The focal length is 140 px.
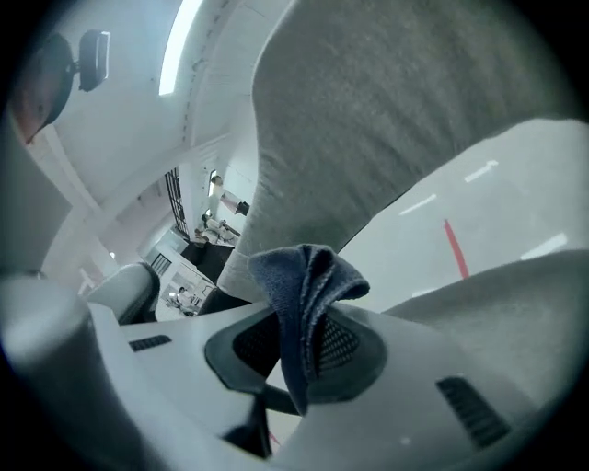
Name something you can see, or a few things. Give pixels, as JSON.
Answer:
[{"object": "cloth", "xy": [307, 289]}, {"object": "backrest", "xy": [396, 110]}, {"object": "seat", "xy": [525, 304]}]

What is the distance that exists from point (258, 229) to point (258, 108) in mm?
148

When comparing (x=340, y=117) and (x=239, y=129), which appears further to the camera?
(x=239, y=129)

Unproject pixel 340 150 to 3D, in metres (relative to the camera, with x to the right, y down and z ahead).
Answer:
(0.043, -0.084, 0.129)

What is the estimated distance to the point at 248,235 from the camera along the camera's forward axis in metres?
0.166

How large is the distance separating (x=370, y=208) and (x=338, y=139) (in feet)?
0.280

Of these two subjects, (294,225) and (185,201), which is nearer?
(294,225)

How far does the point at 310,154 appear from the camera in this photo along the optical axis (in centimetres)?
13.6

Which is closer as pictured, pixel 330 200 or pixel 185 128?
pixel 330 200

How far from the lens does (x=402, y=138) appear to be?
101mm

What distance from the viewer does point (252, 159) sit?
3.360m

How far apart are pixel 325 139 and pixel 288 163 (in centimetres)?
4.7

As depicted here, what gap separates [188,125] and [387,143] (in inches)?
127.24

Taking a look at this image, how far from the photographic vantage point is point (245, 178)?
392.7 centimetres

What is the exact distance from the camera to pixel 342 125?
0.378 ft

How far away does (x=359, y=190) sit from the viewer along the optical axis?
0.142m

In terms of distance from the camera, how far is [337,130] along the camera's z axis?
4.71 inches

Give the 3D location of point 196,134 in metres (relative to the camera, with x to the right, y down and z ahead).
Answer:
(-2.160, -2.042, 2.161)
